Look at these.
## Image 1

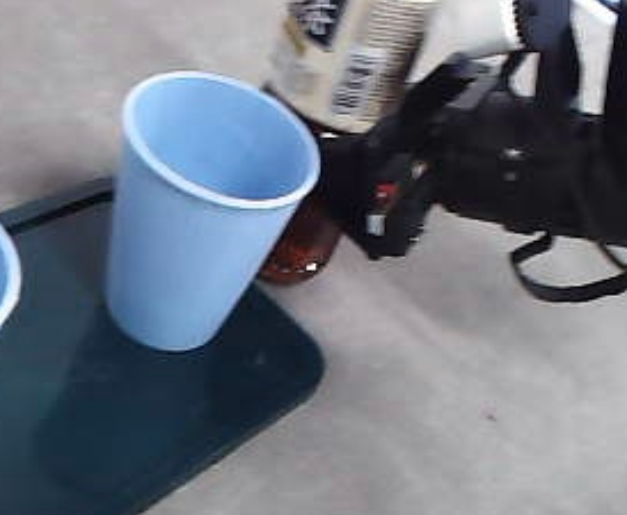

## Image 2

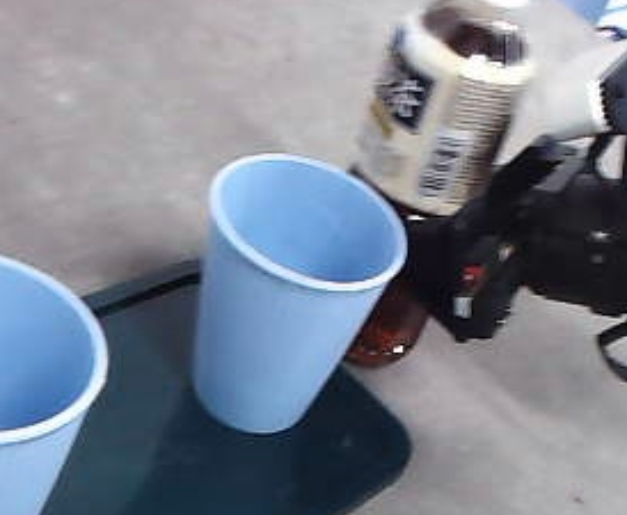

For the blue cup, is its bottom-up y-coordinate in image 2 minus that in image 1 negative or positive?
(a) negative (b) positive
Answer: (a)
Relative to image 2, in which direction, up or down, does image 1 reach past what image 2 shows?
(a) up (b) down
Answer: (b)
